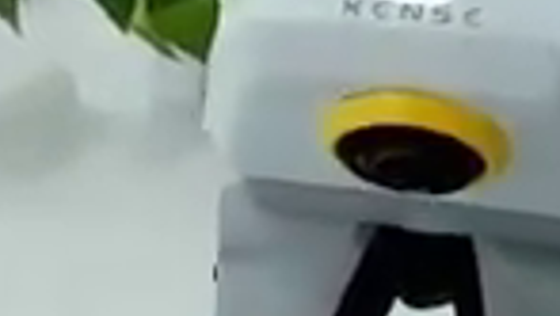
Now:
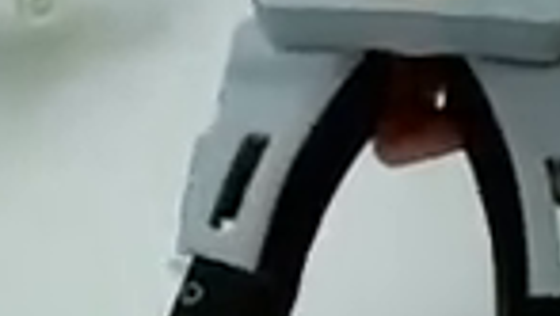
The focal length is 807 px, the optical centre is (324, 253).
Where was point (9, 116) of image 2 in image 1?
hidden
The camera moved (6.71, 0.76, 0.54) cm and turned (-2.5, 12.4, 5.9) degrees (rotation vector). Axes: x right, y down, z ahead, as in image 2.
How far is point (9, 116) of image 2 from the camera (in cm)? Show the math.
Same point in image 1: hidden, so can't triangulate
Estimated depth ≈ 55.9 cm
